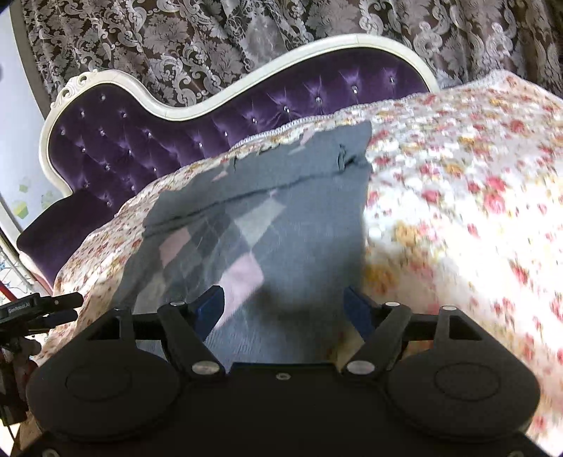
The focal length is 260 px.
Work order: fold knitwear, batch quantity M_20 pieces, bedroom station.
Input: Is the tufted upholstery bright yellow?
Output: No, it's purple.
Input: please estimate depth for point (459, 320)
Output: 2.9in
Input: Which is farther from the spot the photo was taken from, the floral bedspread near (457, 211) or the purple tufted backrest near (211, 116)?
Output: the purple tufted backrest
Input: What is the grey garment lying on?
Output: It is lying on a floral-patterned cover.
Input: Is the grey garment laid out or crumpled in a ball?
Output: It is laid out mostly flat.
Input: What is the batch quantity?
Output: M_20 pieces
